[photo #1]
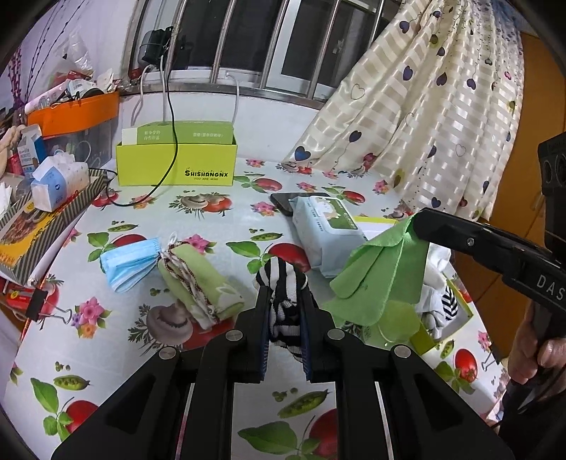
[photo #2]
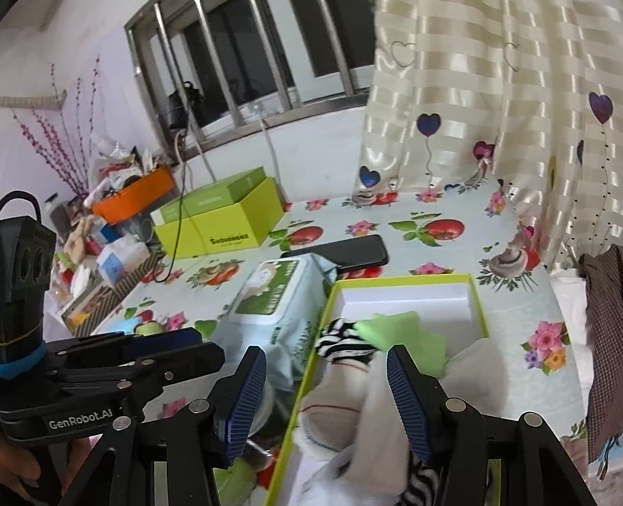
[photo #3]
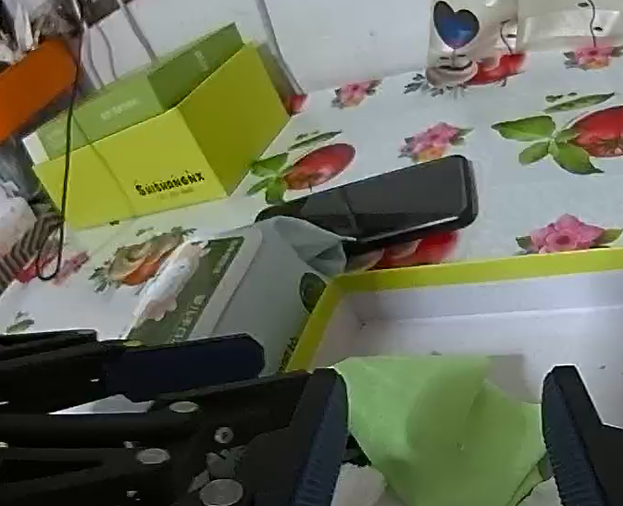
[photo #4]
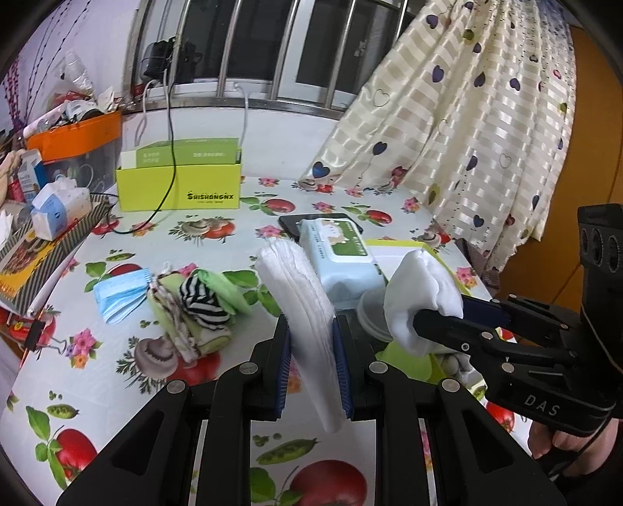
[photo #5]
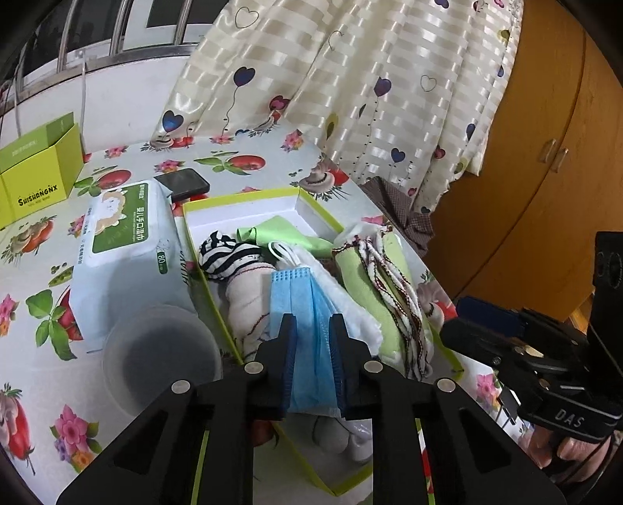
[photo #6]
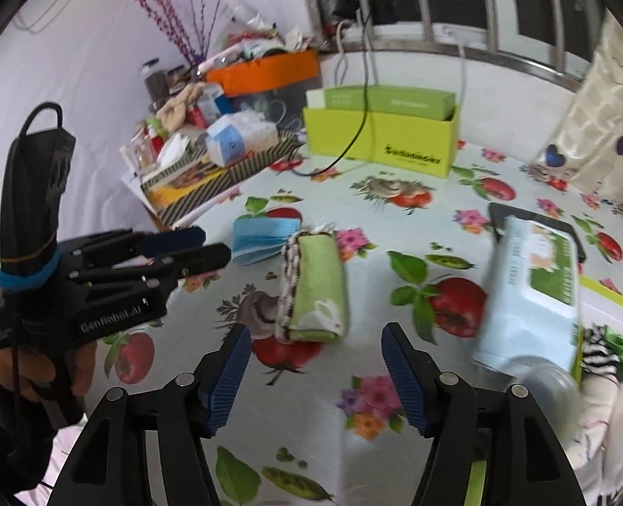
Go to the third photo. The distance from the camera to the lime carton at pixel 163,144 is 50 centimetres.
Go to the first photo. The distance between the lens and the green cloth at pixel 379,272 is 13 centimetres.
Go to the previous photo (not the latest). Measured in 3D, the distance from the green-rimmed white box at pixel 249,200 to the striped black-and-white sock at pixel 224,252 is 12 centimetres.
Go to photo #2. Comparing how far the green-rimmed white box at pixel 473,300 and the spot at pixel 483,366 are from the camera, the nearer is the spot at pixel 483,366.
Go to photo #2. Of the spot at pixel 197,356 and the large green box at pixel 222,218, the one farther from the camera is the large green box at pixel 222,218.
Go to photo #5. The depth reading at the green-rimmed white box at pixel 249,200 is 27 centimetres.
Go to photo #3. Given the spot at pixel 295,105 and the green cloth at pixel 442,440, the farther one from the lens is the spot at pixel 295,105.
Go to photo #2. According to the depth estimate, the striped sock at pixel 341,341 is 21 centimetres from the camera.
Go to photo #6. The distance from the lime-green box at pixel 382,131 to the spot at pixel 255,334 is 35 centimetres.
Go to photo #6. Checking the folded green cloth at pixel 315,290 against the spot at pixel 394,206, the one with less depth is the folded green cloth at pixel 315,290.
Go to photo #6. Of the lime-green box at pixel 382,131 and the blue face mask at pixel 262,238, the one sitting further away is the lime-green box.
